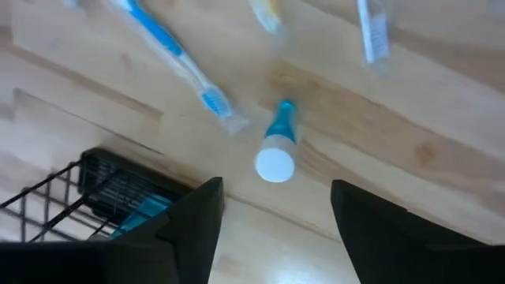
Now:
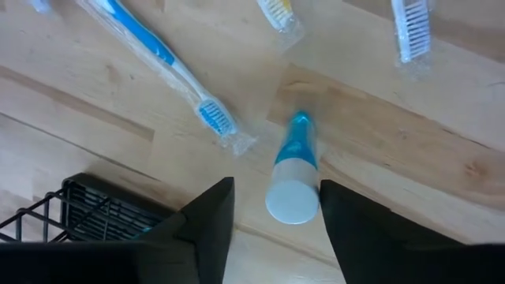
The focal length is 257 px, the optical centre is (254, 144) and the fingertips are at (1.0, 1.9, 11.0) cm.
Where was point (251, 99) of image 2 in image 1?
[245, 88]
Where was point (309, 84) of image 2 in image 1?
[293, 78]
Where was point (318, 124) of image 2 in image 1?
[300, 110]
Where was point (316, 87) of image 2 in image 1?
[299, 80]
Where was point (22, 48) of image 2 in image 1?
[49, 37]
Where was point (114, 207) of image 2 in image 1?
[124, 177]
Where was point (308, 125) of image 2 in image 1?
[291, 110]
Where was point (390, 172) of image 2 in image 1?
[358, 152]
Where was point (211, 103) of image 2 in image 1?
[211, 90]
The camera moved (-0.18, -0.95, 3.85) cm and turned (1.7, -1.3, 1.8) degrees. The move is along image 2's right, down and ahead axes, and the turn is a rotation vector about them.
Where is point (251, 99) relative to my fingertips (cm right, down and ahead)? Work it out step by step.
In image 1: (245, 88)
Lens distortion: small
Without the rotation = (245, 88) rotated by (-1.7, 1.3, -1.8) degrees = (249, 96)
Disparity in y = 96 − 99 = -3 px, too small to triangulate
Estimated depth ≈ 18.4 cm
Right of the camera = (x − centre x) × depth ÷ focal length = (251 − 254) × 18.4 ÷ 257 = -0.2 cm
Down from the camera = (y − centre y) × depth ÷ focal length = (99 − 144) × 18.4 ÷ 257 = -3.2 cm
From the fingertips = (right, down, depth) − fingertips = (-0.2, -3.2, 18.4) − (1.0, 1.9, 11.0) = (-1.2, -5.1, 7.4) cm
Would the fingertips close on that exact spot? no
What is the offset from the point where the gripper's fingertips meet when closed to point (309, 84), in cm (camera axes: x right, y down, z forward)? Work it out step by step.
In image 1: (293, 78)
Lens distortion: small
Without the rotation = (293, 78) rotated by (-1.7, 1.3, -1.8) degrees = (297, 85)
Disparity in x = 297 − 309 = -12 px
Pixels from centre = 297 − 254 = 43 px
Depth = (focal length × move right − pixels from centre × move ahead) ÷ disparity = (257 × (-0.18) − 43 × 3.85) ÷ (-12) = (-46.26 − 165.55) ÷ (-12) = -211.81 ÷ (-12) = 17.7 cm
Right of the camera = (x − centre x) × depth ÷ focal length = (309 − 254) × 17.7 ÷ 257 = 3.8 cm
Down from the camera = (y − centre y) × depth ÷ focal length = (84 − 144) × 17.7 ÷ 257 = -4.1 cm
From the fingertips = (right, down, depth) − fingertips = (3.8, -4.1, 17.7) − (1.0, 1.9, 11.0) = (2.8, -6.0, 6.7) cm
Would the fingertips close on that exact spot? no
